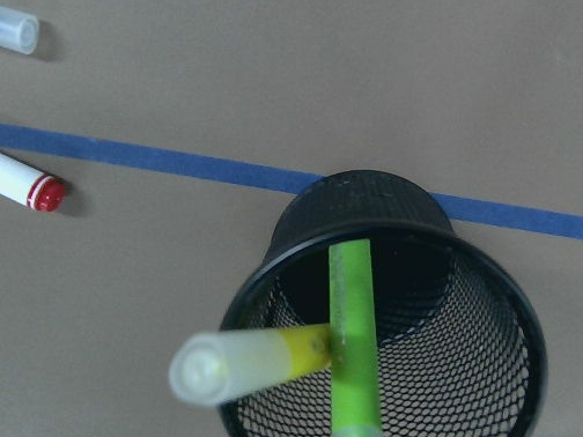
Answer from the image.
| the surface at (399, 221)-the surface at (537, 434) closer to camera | surface at (399, 221) |
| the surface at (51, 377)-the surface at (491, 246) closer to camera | surface at (491, 246) |
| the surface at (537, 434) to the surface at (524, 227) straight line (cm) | 10 |
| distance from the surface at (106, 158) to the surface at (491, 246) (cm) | 17 |
